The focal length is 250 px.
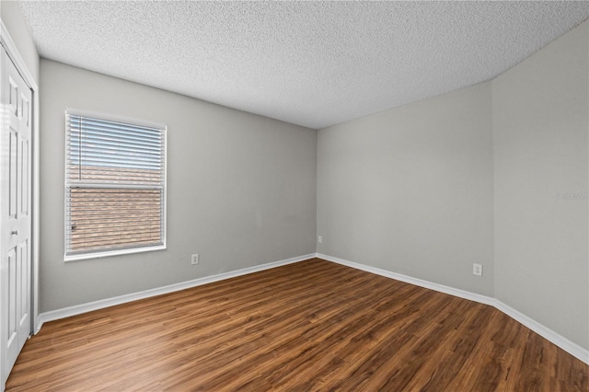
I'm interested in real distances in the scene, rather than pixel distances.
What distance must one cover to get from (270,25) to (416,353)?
9.16 feet

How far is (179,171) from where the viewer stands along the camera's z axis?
327cm

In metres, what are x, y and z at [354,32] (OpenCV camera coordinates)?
(0.49, -1.32, 2.04)

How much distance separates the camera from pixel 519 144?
2500 mm

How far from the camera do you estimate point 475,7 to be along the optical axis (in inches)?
69.0

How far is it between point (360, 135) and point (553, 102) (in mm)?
2375

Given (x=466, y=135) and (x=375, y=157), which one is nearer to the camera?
(x=466, y=135)

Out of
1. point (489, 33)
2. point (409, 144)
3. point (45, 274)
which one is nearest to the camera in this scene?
point (489, 33)

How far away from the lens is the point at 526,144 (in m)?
2.42

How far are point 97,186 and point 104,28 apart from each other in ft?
5.06

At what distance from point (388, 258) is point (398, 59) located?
269cm

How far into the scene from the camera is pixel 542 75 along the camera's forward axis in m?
2.26

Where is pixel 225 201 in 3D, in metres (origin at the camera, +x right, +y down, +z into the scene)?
(-1.02, 0.09, 3.71)

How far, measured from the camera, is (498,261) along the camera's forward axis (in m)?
2.77

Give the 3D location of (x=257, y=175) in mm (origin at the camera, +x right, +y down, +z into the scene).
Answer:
(-602, -335, 4082)

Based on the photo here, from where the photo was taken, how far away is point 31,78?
6.72ft

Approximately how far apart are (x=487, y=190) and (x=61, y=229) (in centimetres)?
453

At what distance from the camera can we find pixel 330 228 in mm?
4742

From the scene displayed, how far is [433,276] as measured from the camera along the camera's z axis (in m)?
3.32

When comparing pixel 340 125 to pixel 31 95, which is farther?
pixel 340 125

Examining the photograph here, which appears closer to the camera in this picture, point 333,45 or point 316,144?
point 333,45

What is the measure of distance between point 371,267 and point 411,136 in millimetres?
2085

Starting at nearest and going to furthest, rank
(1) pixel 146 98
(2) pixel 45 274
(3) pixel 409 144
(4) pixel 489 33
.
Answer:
(4) pixel 489 33
(2) pixel 45 274
(1) pixel 146 98
(3) pixel 409 144
